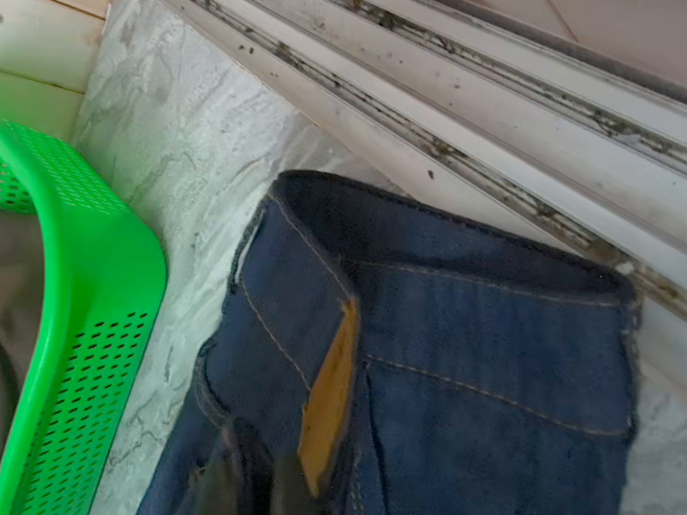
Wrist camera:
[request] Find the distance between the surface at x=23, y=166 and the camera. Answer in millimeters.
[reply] 237 mm
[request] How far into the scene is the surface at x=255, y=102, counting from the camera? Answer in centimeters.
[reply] 27.4 cm
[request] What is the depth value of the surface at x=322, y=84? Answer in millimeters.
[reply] 276 mm
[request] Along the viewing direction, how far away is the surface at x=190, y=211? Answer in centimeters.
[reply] 30.8 cm
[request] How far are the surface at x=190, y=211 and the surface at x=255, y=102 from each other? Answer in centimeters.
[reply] 8.0 cm
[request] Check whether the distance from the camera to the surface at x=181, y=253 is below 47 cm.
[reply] Yes
